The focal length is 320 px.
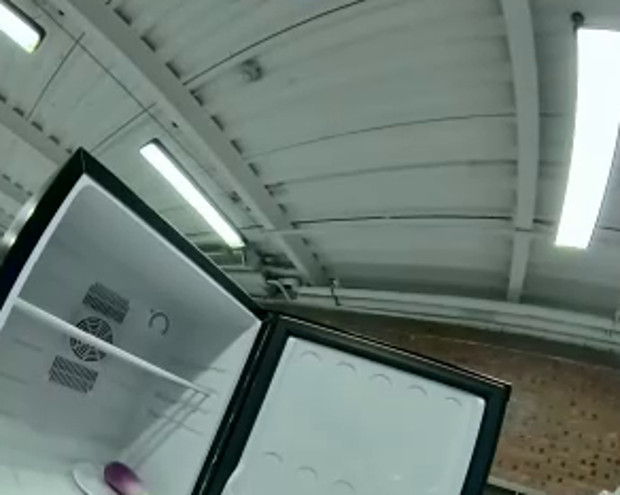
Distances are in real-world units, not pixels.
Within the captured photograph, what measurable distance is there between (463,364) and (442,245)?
1.02 m

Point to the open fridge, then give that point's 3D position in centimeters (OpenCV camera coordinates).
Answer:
[75, 374], at (-40.5, 19.7, 42.7)

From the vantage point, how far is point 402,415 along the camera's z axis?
0.44 m

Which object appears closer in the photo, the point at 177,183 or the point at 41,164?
the point at 177,183

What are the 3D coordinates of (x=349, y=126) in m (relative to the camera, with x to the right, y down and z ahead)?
(0.254, -0.766, 2.134)

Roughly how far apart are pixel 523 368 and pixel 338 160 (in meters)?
2.20

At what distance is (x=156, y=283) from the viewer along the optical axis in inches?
20.54

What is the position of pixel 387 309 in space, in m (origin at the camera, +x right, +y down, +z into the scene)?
(0.747, 0.558, 3.061)

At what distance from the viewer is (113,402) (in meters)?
0.48

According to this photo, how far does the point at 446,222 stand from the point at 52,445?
8.555ft

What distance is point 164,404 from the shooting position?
0.51 m

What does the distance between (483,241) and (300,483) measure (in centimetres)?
251.7

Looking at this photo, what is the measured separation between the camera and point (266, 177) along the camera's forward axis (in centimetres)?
275.5

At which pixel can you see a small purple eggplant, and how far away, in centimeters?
(130, 485), 35.7 centimeters

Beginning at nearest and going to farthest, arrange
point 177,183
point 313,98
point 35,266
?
point 35,266
point 313,98
point 177,183

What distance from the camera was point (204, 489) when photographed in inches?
14.86

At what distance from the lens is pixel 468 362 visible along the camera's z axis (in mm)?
2608

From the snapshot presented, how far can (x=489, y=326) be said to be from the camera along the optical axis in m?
2.66

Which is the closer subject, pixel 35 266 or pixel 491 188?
pixel 35 266
